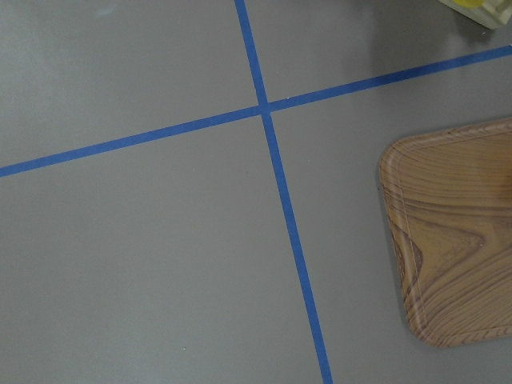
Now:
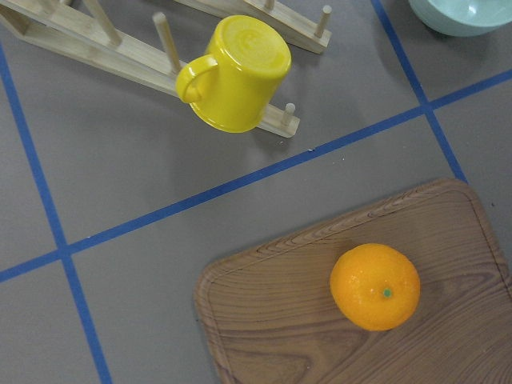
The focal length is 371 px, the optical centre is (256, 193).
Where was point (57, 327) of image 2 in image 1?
[251, 175]
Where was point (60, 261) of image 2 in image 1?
[260, 116]
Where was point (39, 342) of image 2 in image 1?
[235, 185]
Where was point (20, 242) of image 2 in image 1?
[225, 93]
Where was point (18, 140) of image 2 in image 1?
out of view
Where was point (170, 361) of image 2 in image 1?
[348, 220]
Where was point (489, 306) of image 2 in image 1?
out of view
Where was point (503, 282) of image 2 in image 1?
out of view
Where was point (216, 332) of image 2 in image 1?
[400, 200]
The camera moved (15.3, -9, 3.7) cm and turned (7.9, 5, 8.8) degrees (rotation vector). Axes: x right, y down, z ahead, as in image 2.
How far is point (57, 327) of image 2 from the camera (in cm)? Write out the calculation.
In image 1: (251, 175)
Lens distortion: small
With the camera's turn undone = (251, 175) rotated by (-7.9, -5, -8.8) degrees = (220, 230)
Parallax in x = 220 - 57 = 163 px
Pixels from centre = 220 - 256 = -36 px
Depth = (focal length × move right - pixels from centre × move ahead) / parallax = (371 × 15.3 - (-36) × 3.7) / 163 = (5676.3 - (-133.2)) / 163 = 5809.5 / 163 = 35.6 cm
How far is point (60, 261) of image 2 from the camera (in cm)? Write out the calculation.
In image 1: (260, 116)
Lens distortion: small
With the camera's turn undone = (260, 116) rotated by (-7.9, -5, -8.8) degrees = (220, 171)
Parallax in x = 220 - 60 = 160 px
Pixels from centre = 220 - 256 = -36 px
Depth = (focal length × move right - pixels from centre × move ahead) / parallax = (371 × 15.3 - (-36) × 3.7) / 160 = (5676.3 - (-133.2)) / 160 = 5809.5 / 160 = 36.3 cm
